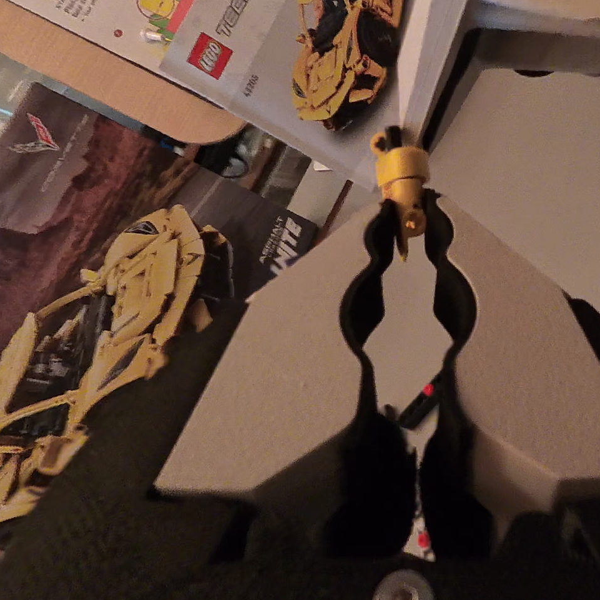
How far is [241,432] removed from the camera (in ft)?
0.252

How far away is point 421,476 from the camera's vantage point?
0.812 feet

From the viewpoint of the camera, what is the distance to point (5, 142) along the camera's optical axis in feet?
1.467

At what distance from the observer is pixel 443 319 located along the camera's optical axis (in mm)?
112

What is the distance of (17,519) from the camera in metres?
0.478

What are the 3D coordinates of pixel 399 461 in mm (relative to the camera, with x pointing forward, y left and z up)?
(262, -56, -82)

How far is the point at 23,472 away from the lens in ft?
1.555

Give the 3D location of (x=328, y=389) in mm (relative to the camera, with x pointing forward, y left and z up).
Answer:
(80, -6, -13)

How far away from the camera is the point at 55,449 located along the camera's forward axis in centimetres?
47.8

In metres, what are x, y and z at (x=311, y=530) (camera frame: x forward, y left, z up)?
(0.075, -0.004, -0.032)

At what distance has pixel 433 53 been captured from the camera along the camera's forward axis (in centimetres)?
12.6

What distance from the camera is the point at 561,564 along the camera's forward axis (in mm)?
50
